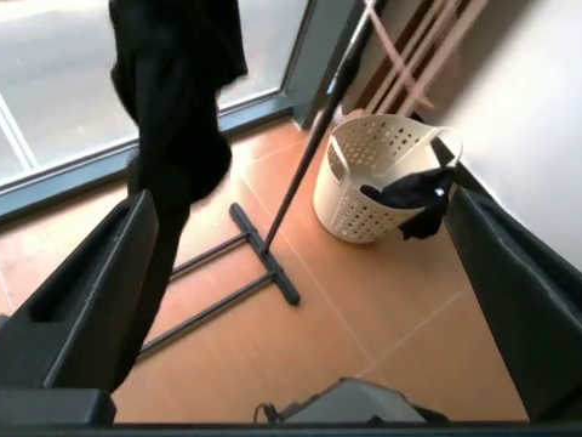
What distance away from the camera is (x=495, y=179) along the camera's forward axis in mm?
1664

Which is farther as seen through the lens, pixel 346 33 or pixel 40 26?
pixel 346 33

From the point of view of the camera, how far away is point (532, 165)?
4.989ft

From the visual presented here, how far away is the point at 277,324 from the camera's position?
1308 millimetres

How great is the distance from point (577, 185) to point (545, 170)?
11.8 centimetres

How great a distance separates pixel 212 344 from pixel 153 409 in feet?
0.80

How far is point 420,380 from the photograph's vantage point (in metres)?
1.32

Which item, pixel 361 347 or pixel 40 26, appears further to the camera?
pixel 361 347

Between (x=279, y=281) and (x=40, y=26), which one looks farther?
(x=279, y=281)

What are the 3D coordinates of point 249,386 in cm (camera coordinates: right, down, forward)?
(-12.8, 50.9, 118.5)

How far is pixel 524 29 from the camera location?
1.33 m

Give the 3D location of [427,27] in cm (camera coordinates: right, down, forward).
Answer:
(44.3, -62.3, 129.1)

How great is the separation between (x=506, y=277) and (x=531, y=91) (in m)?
1.52

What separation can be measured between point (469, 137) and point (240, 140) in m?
0.96

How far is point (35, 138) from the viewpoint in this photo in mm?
1069

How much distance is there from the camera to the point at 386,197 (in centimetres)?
143.1

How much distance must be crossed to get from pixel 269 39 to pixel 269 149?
395mm

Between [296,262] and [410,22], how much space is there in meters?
0.88

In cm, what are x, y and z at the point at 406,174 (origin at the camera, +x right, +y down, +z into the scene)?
(43.6, -16.8, 150.6)

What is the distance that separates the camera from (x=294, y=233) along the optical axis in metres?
1.45

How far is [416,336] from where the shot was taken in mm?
1385
